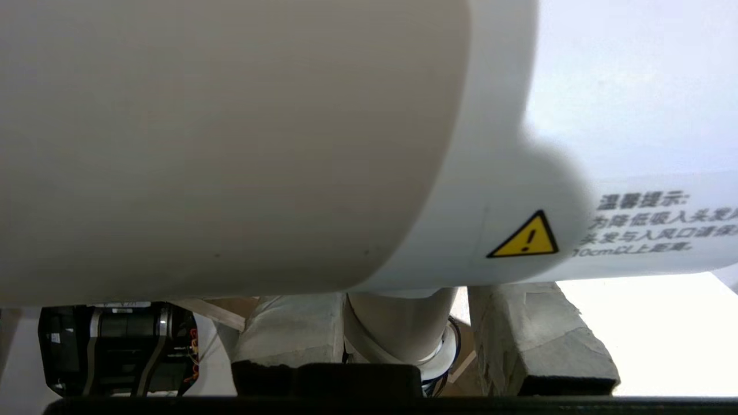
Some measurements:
What's the camera depth reading for the surface at <64, 368> in cm? Return JSON.
Answer: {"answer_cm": 76.8}
